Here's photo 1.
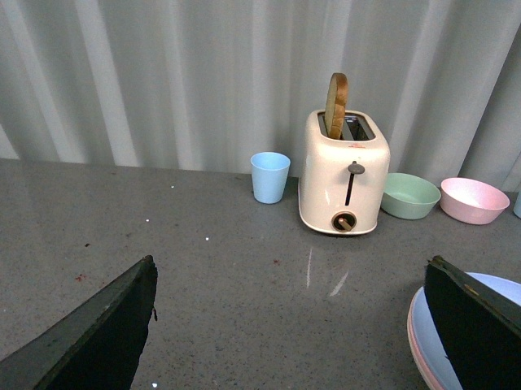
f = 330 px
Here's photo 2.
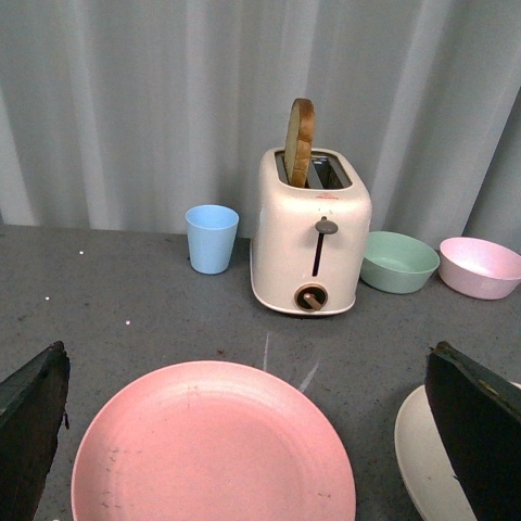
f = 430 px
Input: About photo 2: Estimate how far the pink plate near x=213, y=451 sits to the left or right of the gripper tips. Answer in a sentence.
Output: With respect to the gripper tips, the lateral displacement of the pink plate near x=213, y=451 is 3 mm to the left.
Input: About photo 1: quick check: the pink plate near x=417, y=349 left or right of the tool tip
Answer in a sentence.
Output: With respect to the fingers, the pink plate near x=417, y=349 is located on the right.
